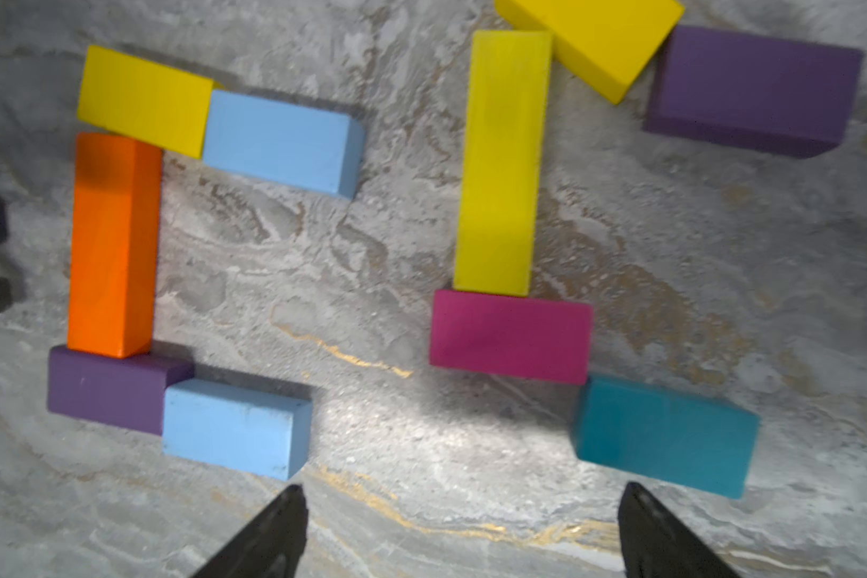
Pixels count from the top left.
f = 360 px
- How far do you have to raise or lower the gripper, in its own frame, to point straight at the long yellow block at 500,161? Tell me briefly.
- Shift 7.2 cm up.
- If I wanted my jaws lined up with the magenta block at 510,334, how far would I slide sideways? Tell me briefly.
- 1.6 cm right.
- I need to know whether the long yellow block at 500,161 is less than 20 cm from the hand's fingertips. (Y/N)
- Y
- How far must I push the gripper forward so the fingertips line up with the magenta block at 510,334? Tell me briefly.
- About 5.4 cm.
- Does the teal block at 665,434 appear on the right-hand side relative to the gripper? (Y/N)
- Y
